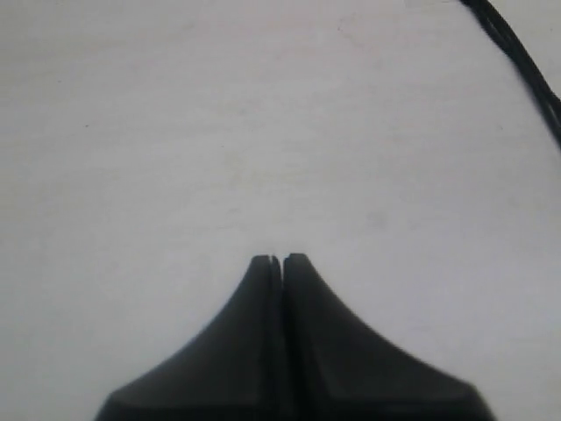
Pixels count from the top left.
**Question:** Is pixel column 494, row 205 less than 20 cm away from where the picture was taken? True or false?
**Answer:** false

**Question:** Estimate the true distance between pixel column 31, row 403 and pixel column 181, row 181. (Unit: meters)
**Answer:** around 0.218 m

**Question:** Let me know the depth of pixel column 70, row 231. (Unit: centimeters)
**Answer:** around 40.1 cm

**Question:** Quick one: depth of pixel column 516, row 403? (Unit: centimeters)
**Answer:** around 35.7 cm

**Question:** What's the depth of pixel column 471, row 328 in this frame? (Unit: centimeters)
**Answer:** around 37.9 cm

